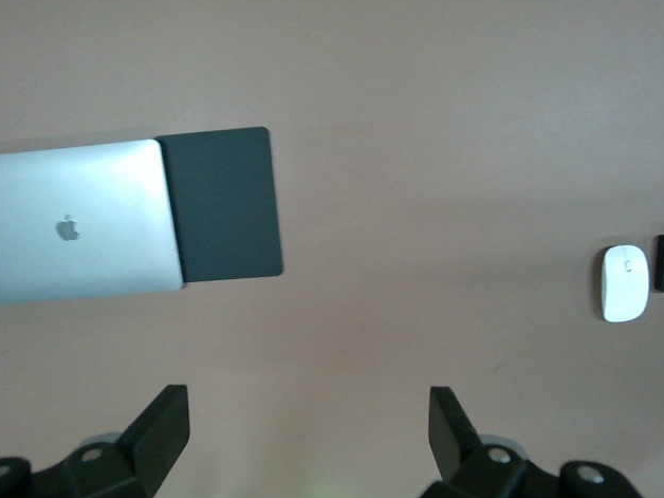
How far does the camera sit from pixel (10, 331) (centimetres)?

Around 61.7 cm

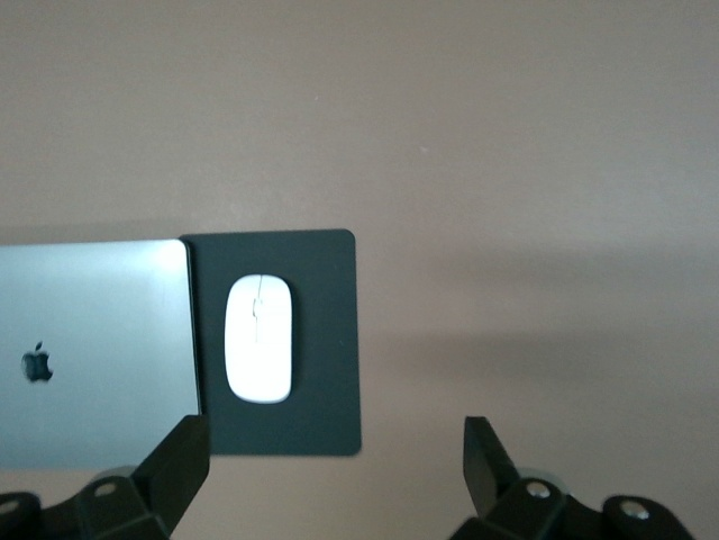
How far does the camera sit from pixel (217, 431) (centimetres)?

Around 40.5 cm

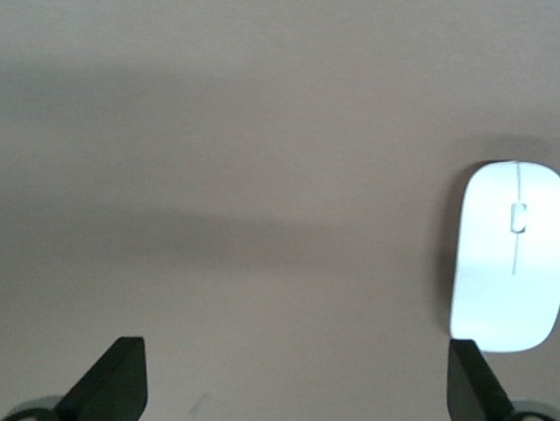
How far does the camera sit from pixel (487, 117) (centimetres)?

Around 25.7 cm

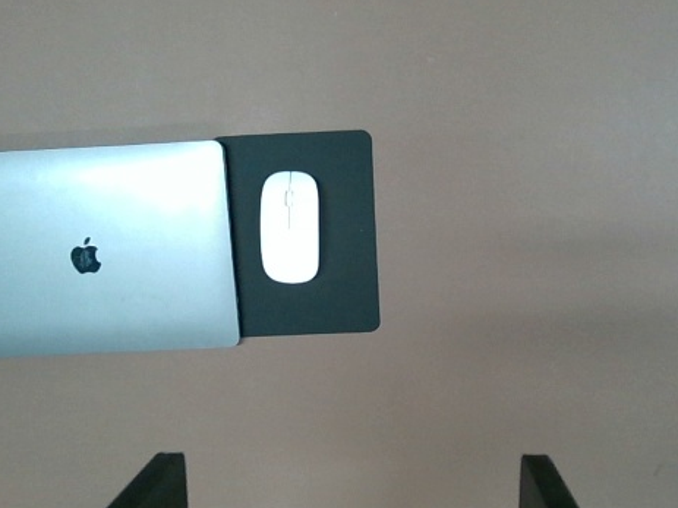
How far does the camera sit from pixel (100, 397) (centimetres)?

Around 62.9 cm

